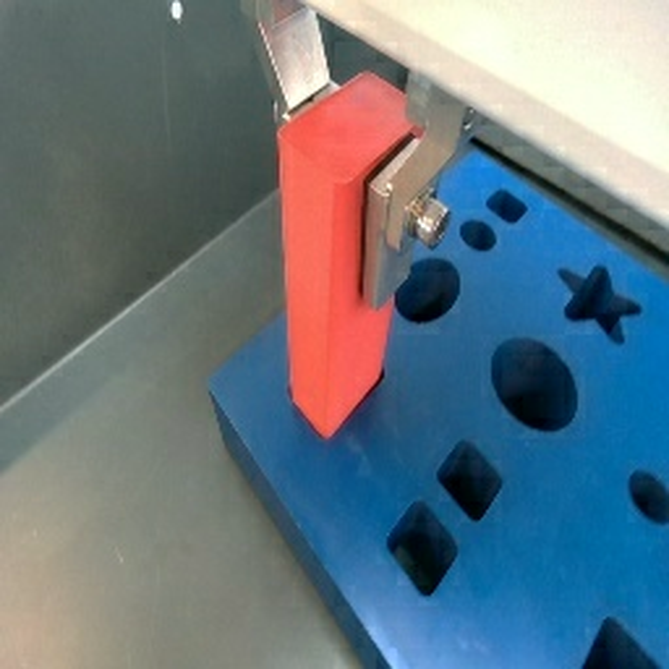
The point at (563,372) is 4.5 centimeters above the work surface.
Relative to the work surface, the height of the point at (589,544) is 4.9 centimeters.
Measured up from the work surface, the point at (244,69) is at 7.3 centimeters.
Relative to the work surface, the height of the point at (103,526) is 0.0 centimeters.
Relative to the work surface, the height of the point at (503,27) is 18.9 centimeters.
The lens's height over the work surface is 21.8 centimeters.
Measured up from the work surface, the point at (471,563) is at 4.9 centimeters.
